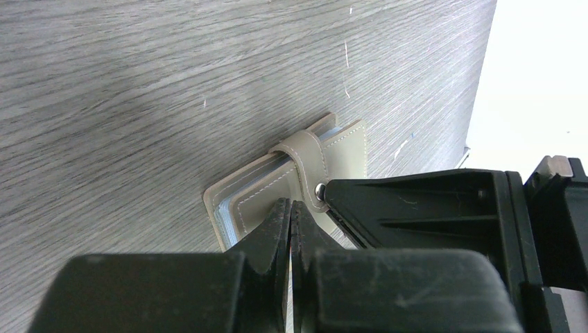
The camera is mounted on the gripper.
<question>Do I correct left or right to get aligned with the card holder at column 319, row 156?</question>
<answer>Right</answer>
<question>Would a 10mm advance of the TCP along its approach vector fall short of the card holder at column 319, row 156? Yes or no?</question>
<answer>Yes</answer>
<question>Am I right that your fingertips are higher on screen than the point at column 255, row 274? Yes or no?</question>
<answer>Yes</answer>
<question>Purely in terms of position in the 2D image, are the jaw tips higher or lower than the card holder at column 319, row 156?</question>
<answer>Lower</answer>
